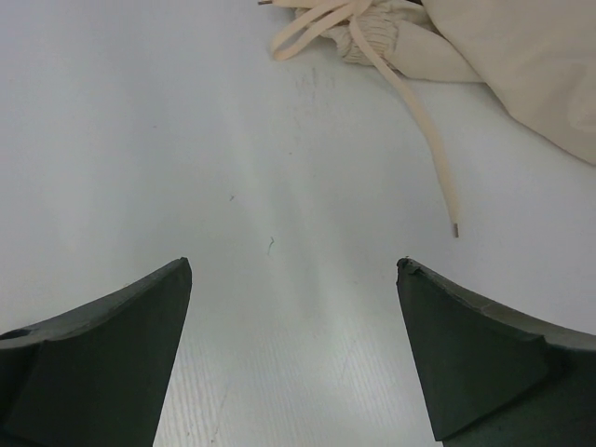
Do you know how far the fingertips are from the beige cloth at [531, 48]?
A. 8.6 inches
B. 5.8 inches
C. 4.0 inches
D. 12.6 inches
D
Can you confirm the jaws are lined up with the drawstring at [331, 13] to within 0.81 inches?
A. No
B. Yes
A
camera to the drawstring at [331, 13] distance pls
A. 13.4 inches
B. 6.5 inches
A
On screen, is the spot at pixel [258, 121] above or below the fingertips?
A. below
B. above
B
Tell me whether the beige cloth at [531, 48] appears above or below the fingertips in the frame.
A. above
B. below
A
